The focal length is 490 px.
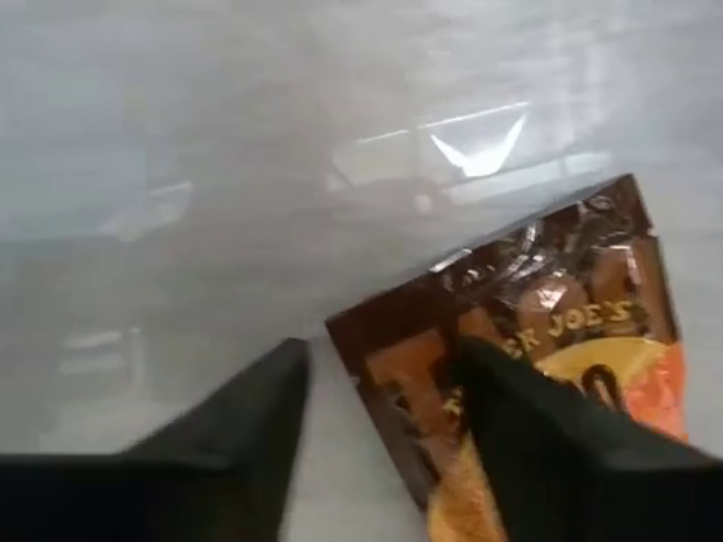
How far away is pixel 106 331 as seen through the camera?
0.089m

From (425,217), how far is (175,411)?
6.3 centimetres

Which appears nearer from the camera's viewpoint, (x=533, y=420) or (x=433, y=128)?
(x=533, y=420)

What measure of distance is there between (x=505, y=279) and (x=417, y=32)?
0.050 metres

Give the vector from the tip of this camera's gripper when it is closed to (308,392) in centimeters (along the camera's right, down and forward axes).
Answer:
(-1.7, 0.5, -0.9)

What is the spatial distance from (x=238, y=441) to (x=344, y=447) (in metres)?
0.049

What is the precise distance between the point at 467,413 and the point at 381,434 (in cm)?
1.8

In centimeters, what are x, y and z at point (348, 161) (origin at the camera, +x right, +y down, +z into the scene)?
(-0.3, -2.0, 9.1)

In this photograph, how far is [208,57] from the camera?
82 millimetres

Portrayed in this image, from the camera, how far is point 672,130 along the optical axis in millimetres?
103

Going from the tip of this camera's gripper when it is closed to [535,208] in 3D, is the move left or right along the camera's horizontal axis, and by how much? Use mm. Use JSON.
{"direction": "right", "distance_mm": 30}

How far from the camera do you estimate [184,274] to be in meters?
0.089

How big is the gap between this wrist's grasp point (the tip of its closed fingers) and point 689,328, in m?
0.071

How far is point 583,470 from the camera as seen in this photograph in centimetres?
6.1

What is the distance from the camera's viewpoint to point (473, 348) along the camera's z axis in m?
0.097

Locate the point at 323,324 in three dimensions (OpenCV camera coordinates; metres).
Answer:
(-0.008, 0.011, 0.097)

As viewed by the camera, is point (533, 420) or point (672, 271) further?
point (672, 271)

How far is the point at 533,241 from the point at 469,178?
0.060 feet

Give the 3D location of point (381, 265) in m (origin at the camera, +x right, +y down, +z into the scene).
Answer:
(0.004, -0.001, 0.097)

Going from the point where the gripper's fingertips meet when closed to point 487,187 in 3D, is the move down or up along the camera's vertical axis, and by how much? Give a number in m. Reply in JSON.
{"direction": "up", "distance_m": 0.037}

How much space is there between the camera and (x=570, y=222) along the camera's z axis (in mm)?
100

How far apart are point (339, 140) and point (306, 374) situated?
0.046 m

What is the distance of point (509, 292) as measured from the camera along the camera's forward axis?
0.326 ft

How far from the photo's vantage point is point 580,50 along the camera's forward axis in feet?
0.313

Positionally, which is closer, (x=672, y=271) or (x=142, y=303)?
(x=142, y=303)
